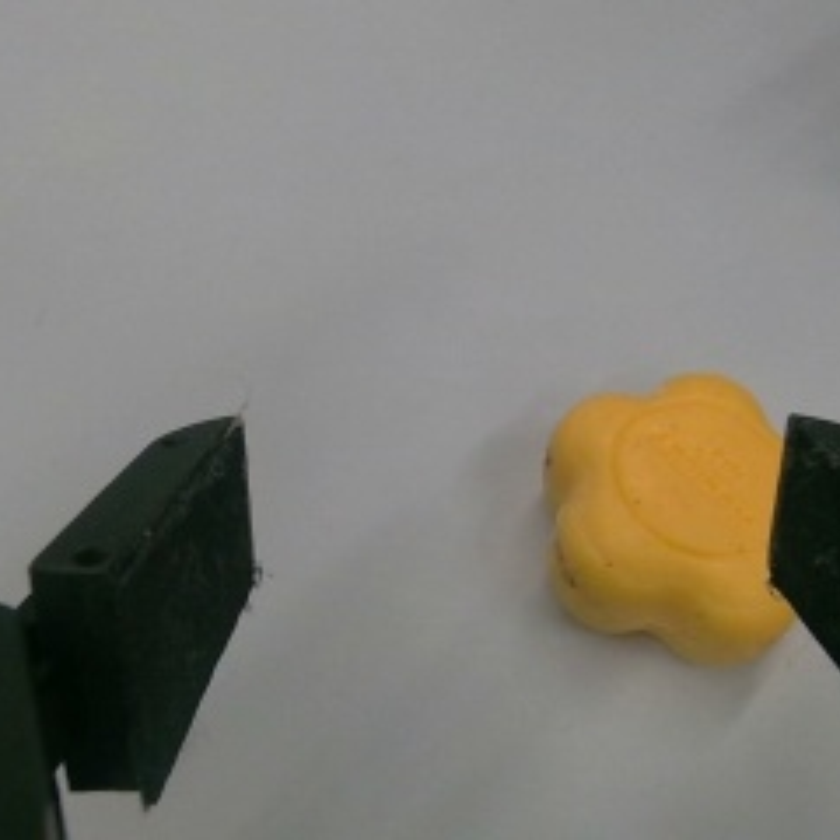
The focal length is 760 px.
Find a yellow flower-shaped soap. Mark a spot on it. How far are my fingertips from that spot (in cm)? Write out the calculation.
Where the fingertips would meet: at (495, 470), depth: about 11.4 cm
Yellow flower-shaped soap: at (663, 460), depth: about 15.8 cm
Ahead = object depth - fingertip depth = 15.8 - 11.4 = 4.4 cm
Right of the fingertips: about 3.9 cm
Down from the fingertips: about 0.1 cm
Straight-line distance = sqrt(ahead^2 + right^2 + down^2) = sqrt(4.4^2 + 3.9^2 + 0.1^2) = 5.9 cm
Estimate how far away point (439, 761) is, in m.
0.16
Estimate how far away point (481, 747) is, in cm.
16.0
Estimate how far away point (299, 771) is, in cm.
15.7
